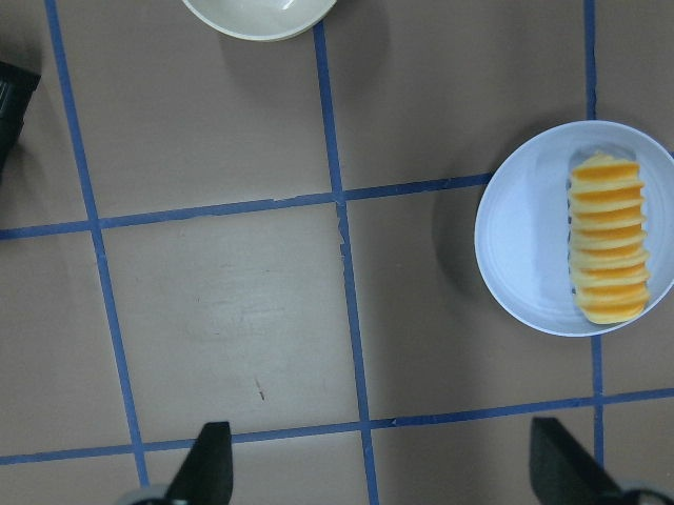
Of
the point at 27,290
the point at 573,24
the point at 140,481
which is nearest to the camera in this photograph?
the point at 573,24

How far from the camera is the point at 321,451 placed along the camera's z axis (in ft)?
1.692

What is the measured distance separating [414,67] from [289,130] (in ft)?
0.423

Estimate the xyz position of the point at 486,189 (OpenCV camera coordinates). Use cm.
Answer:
(13.3, -5.9, 44.3)

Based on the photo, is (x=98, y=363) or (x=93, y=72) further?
(x=98, y=363)

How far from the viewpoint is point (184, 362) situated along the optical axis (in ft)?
1.638

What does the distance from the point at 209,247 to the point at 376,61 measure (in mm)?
237

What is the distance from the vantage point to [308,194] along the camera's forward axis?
0.469m

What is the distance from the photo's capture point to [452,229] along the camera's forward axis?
474 millimetres

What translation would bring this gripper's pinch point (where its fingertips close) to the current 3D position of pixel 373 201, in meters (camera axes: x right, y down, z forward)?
(0.020, -0.109, 0.309)

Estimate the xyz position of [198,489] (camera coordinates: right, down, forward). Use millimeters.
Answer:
(-33, 55, 113)

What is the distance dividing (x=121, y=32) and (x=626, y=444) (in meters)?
0.646

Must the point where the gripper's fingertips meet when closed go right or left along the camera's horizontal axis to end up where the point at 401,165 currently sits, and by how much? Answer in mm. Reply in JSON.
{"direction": "right", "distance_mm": 46}

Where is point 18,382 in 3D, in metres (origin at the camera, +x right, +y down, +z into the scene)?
(-0.333, 0.133, 0.504)

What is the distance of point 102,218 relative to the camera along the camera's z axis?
1.555 feet

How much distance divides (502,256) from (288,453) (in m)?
0.302

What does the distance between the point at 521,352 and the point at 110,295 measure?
418 mm

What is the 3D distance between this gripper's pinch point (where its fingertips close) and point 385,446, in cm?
38.4

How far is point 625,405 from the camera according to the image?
0.505m

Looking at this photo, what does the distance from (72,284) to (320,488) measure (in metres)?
0.333

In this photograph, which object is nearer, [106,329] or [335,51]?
[335,51]

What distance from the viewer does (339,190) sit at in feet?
1.536

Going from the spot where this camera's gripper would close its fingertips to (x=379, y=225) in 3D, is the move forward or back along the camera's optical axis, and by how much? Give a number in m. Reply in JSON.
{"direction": "forward", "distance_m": 0.314}

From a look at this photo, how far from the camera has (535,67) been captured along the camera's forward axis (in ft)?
1.469

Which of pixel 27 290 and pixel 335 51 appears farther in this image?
pixel 27 290

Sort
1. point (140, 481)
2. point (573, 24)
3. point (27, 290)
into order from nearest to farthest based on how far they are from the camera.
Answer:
point (573, 24) → point (27, 290) → point (140, 481)

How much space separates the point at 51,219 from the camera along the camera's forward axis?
0.474 m
